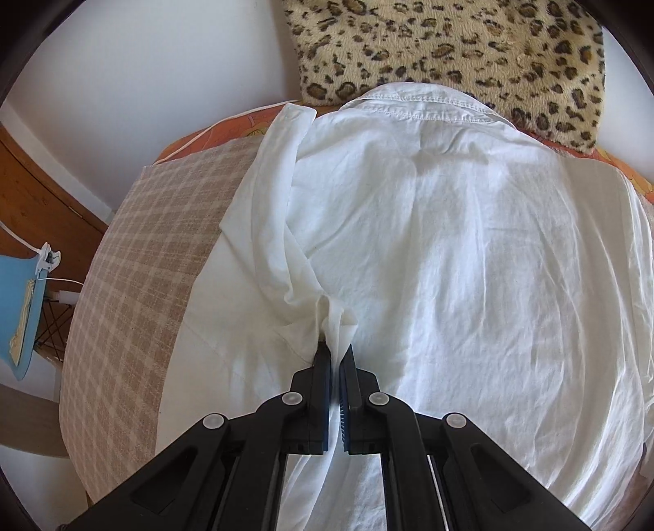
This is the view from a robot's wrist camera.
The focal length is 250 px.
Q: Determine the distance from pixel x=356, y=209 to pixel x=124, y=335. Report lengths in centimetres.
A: Approx. 25.0 centimetres.
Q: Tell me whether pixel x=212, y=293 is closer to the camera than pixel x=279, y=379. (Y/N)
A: N.
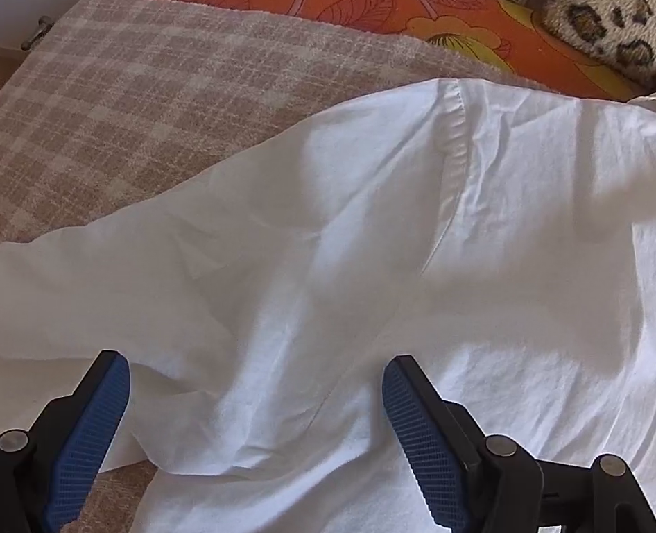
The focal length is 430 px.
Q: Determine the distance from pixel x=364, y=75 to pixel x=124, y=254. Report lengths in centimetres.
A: Approx. 14.1 centimetres.
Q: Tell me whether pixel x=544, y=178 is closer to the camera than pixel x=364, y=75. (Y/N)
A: Y.
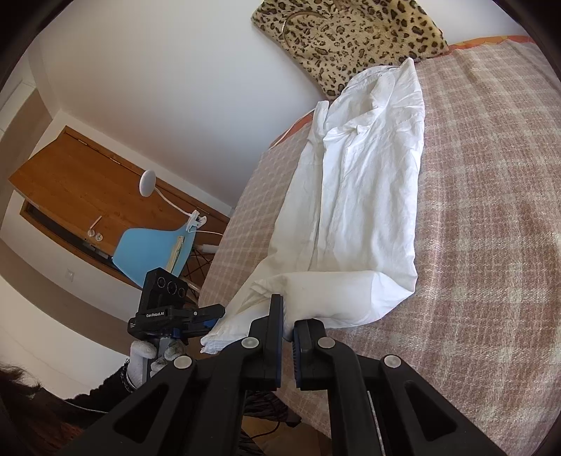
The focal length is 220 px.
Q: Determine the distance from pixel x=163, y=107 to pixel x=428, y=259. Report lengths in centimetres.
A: Approx. 125.4 centimetres.
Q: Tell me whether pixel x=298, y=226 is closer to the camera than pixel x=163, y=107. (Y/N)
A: Y.
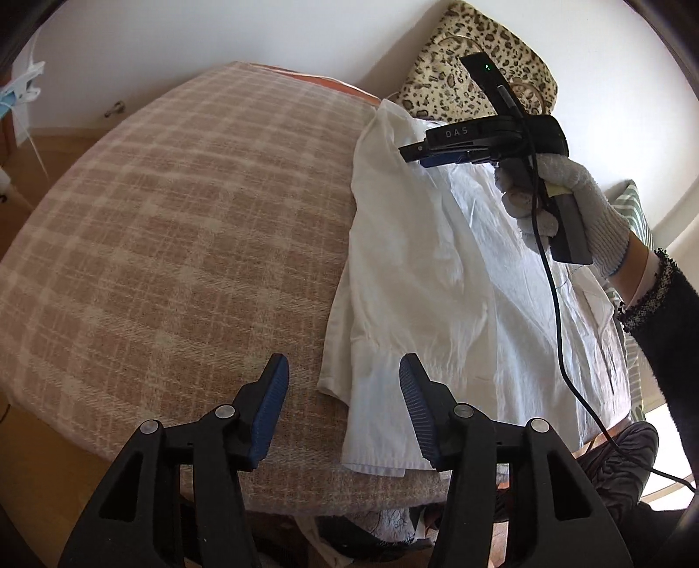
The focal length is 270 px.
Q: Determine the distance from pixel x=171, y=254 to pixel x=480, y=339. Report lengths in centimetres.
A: Approx. 21.2 centimetres.
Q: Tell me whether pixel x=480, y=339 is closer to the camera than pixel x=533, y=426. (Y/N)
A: N.
